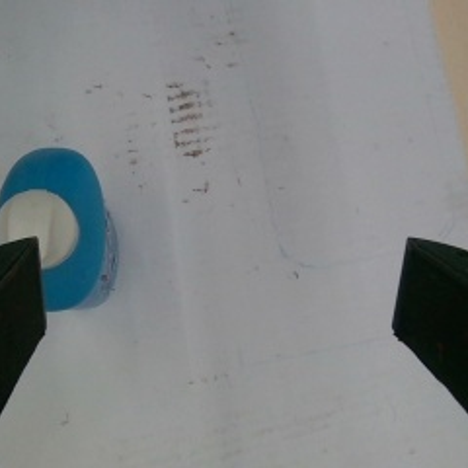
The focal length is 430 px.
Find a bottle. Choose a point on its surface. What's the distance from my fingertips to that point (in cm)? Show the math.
Where the fingertips would meet: at (212, 257), depth ≈ 11.2 cm
Bottle: at (51, 229), depth ≈ 16.8 cm
Forward = object depth - fingertip depth = 16.8 - 11.2 = 5.6 cm
Right of the fingertips ≈ -5.9 cm
Down from the fingertips ≈ -0.8 cm
Straight-line distance = √(forward² + right² + down²) = √(5.6² + (-5.9)² + (-0.8)²) = 8.2 cm
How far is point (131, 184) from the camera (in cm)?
37.7
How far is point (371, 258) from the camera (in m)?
0.39
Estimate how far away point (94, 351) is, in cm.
35.4
